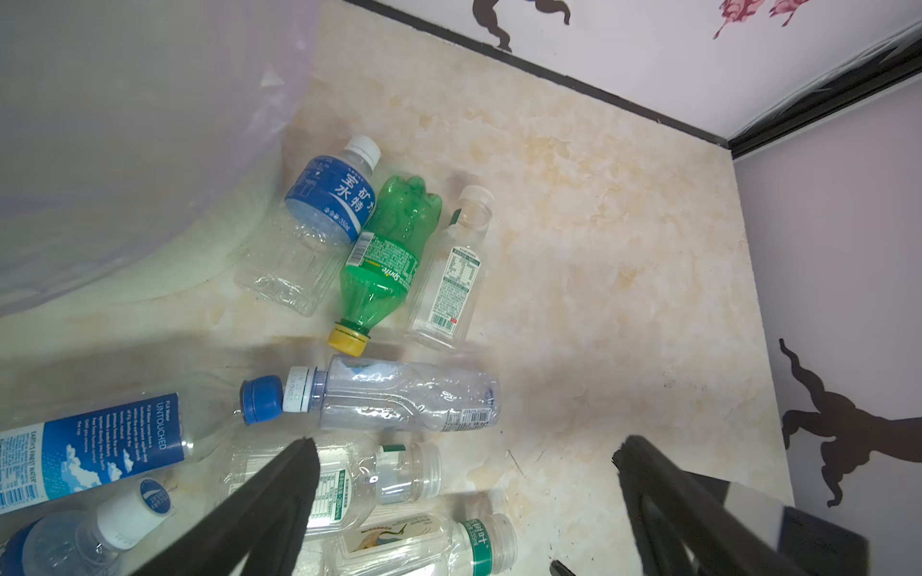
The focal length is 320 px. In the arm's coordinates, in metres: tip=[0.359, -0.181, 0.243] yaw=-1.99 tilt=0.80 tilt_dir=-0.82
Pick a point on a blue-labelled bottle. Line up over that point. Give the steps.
Blue-labelled bottle: pixel (193, 414)
Spot straight below the gripper: (376, 398)
Gap right in the picture ≈ -0.117 m
Gap up in the picture ≈ -0.005 m
Picture right, in the arm's axes = (cos(yaw), sin(yaw)) = (cos(-1.99), sin(-1.99)) = (-0.407, -0.913)
Picture up, in the arm's axes = (-sin(yaw), cos(yaw)) = (0.913, -0.407)
Move = gap right · picture right + gap up · picture up = -0.117 · (-0.407, -0.913) + (-0.005) · (0.913, -0.407) = (0.043, 0.109) m
New position = tip + move = (0.359, -0.181) + (0.043, 0.109) = (0.402, -0.072) m
Distance to move = √(0.043² + 0.109²) = 0.117 m
Already lined up (within 0.02 m)? 0.117 ≥ 0.02, so no
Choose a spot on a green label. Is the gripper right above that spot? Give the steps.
Green label: pixel (379, 255)
Spot straight below the gripper: (376, 398)
Gap right in the picture ≈ -0.007 m
Gap up in the picture ≈ 0.109 m
Picture right, in the arm's axes = (cos(yaw), sin(yaw)) = (cos(-1.99), sin(-1.99)) = (-0.407, -0.913)
Picture up, in the arm's axes = (-sin(yaw), cos(yaw)) = (0.913, -0.407)
Move = gap right · picture right + gap up · picture up = -0.007 · (-0.407, -0.913) + 0.109 · (0.913, -0.407) = (0.102, -0.038) m
New position = tip + move = (0.359, -0.181) + (0.102, -0.038) = (0.461, -0.219) m
Distance to move = √(0.102² + (-0.038)²) = 0.109 m
Lined up (within 0.02 m)? 0.109 ≥ 0.02, so no
